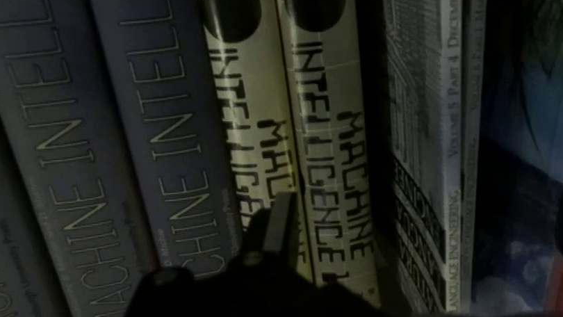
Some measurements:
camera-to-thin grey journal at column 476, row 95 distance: 17.4 centimeters.
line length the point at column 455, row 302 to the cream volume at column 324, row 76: 9.6 centimeters.
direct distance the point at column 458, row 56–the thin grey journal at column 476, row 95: 5.1 centimeters.
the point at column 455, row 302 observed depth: 16.7 centimeters.
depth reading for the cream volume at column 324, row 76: 18.0 centimeters.
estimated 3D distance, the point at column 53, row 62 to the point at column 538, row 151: 17.5 centimeters.
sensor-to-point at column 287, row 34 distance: 17.6 centimeters.
